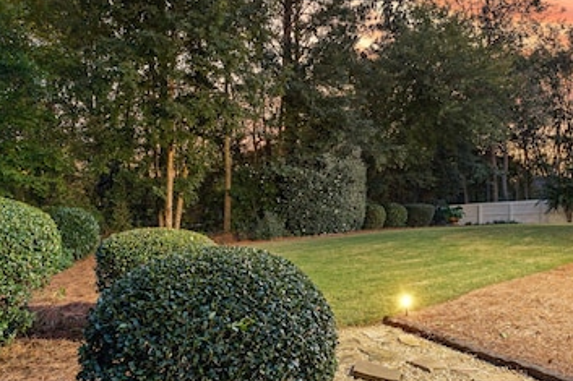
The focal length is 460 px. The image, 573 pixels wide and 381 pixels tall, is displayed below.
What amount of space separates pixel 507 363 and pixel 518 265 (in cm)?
387

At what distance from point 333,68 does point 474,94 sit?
6.56 meters

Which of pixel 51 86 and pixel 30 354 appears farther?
pixel 51 86

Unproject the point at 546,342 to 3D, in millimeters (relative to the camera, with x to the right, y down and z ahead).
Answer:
(2070, 1212, 3510)

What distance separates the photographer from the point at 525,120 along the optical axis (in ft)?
70.7

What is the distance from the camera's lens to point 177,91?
1189cm

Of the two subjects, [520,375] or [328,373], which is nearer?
[328,373]

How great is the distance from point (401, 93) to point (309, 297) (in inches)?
695

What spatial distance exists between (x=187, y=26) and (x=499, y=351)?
9.82 metres

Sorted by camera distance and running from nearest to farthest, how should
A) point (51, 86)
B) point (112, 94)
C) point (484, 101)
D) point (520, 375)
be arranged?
point (520, 375) → point (51, 86) → point (112, 94) → point (484, 101)

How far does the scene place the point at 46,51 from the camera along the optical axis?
30.3ft

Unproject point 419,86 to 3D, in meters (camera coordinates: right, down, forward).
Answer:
(5.38, -4.15, 18.05)

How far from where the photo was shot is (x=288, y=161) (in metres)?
14.9

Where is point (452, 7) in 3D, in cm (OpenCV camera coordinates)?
(800, -879, 2152)

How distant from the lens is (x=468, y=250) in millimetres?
8468

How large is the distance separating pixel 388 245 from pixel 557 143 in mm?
17631

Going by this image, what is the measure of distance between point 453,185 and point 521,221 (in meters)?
4.52

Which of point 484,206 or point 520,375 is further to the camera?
point 484,206

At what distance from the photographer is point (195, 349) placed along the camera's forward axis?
5.67 feet

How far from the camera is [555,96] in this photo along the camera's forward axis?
22.0 meters

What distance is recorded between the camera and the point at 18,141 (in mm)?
8592

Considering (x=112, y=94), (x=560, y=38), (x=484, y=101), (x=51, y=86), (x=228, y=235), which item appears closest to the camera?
(x=51, y=86)

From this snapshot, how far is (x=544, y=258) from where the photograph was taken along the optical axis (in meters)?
6.96
